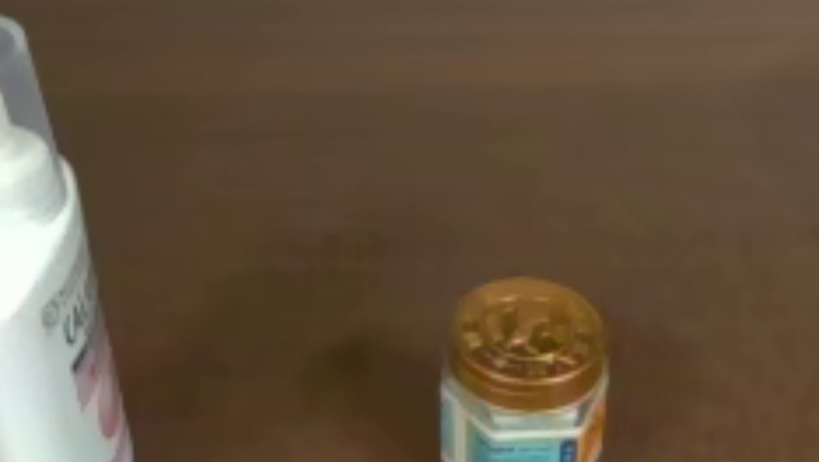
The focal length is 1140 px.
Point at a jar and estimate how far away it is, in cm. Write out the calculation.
Position in the image: (530, 372)
Edges: (442, 393), (603, 393)
Size in the image = 603 - 442 = 161 px
True size ≈ 4.1 cm
Distance from the camera = focal length * true size / size in the image = 1140 * 4.1 / 161 = 29.0 cm
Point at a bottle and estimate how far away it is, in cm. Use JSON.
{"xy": [8, 250], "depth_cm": 24.0}
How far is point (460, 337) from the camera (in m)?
0.29
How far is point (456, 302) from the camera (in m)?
0.38
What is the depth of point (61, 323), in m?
0.25
